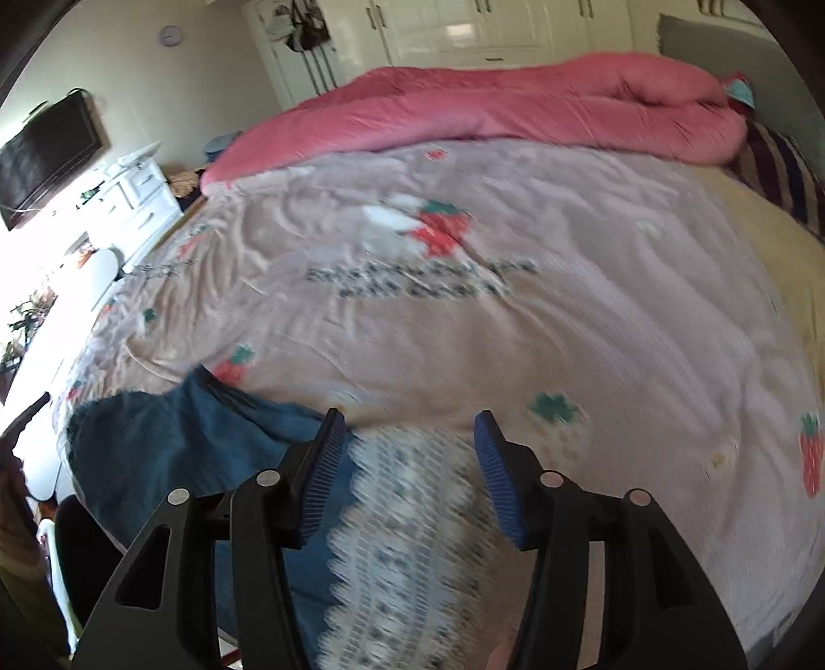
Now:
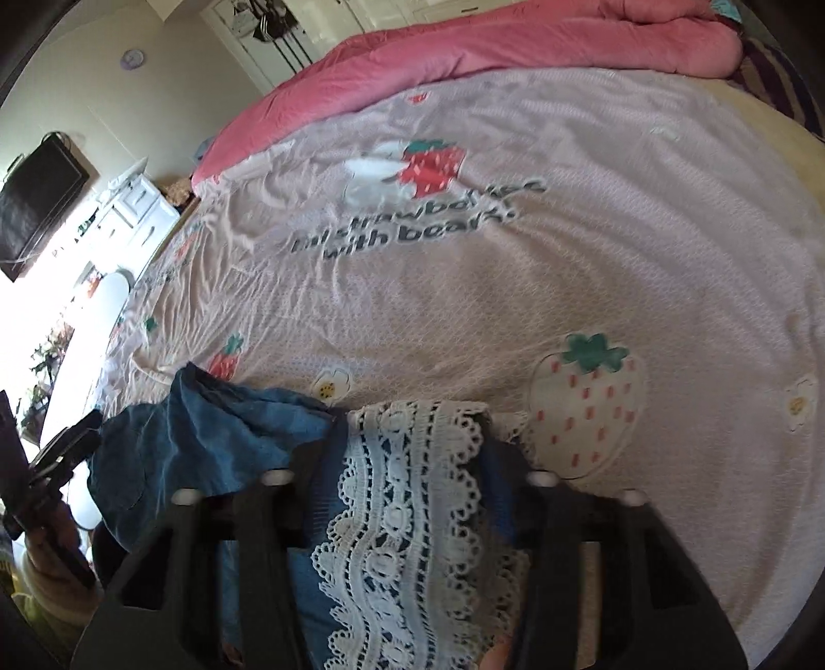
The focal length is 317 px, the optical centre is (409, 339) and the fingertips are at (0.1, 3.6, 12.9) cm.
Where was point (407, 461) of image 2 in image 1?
[422, 470]
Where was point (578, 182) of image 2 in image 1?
[565, 269]
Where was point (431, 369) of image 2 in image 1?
[429, 406]
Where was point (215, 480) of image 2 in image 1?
[222, 476]
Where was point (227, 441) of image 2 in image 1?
[242, 443]
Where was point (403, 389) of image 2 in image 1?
[405, 418]
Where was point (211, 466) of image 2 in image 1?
[220, 464]
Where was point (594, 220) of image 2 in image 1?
[573, 305]
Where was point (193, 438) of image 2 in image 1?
[201, 435]
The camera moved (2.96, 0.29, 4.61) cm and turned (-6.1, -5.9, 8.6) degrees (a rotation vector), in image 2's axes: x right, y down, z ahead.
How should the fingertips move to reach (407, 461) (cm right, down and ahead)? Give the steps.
Same point in image 1: (422, 470)
Lens distortion: small
Corrected for the turn = (422, 470) rotated by (6.1, 5.9, -8.6) degrees = (470, 428)
Disparity in x = 470 - 407 = 63 px
Pixels from centre = 470 - 409 = 61 px
Depth = (focal length * move right - pixels from centre * move ahead) / disparity = (317 * 2.96 - 61 * 4.61) / 63 = (938.32 - 281.21) / 63 = 657.11 / 63 = 10.4 cm
Right of the camera: about -0.1 cm
Down from the camera: about 4.2 cm
Offset = (right, down, depth) - fingertips = (-0.1, 4.2, 10.4) - (0.1, 3.6, 12.9) = (-0.2, 0.6, -2.5) cm
If I closed now, would that point be between the fingertips? maybe
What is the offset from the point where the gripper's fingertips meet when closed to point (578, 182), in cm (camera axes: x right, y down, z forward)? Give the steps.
Same point in image 1: (565, 269)
Lens distortion: too large to triangulate
Estimated depth: about 19.1 cm
Right of the camera: about 12.6 cm
Down from the camera: about -11.7 cm
Offset = (right, down, depth) - fingertips = (12.6, -11.7, 19.1) - (0.1, 3.6, 12.9) = (12.5, -15.3, 6.2) cm
If I closed now, would that point be between the fingertips? no
